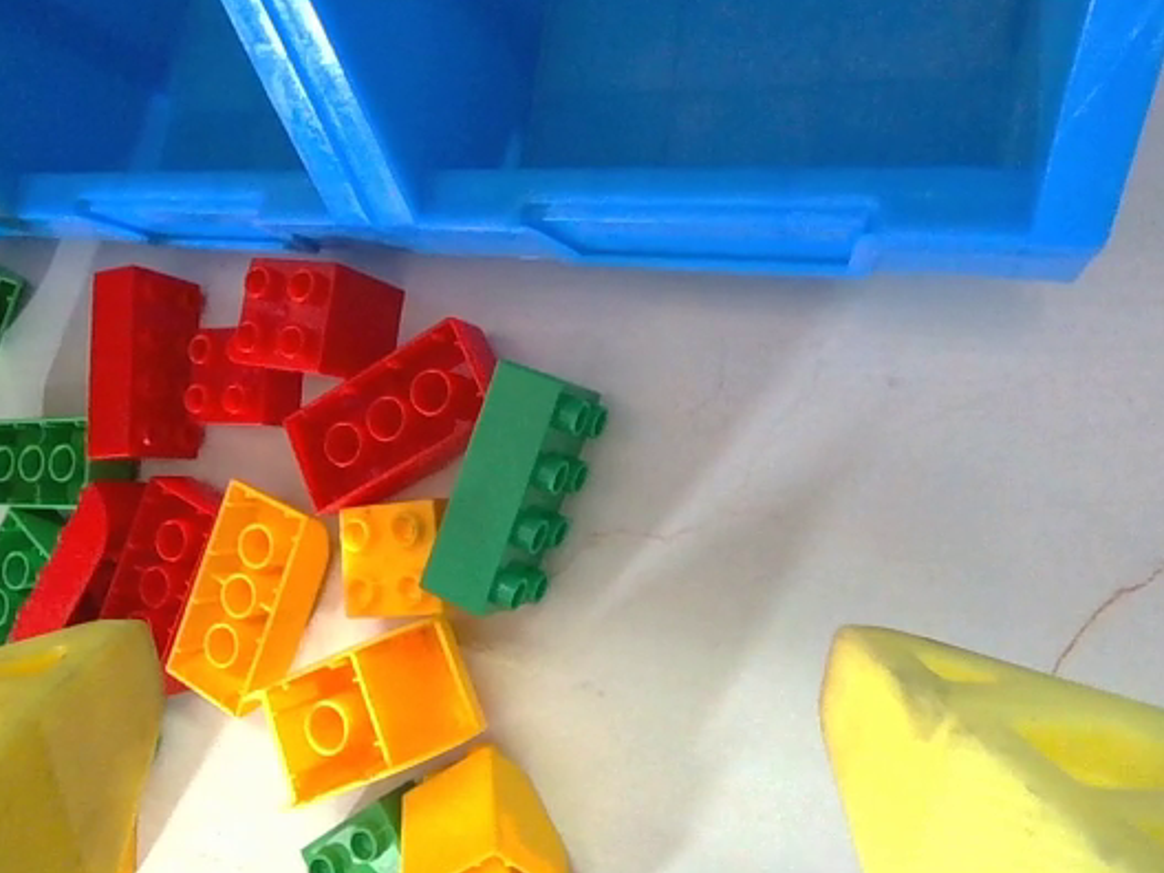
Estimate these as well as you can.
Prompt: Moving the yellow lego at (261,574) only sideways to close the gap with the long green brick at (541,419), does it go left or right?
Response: right

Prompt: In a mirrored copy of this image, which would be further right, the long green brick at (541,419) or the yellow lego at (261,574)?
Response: the yellow lego

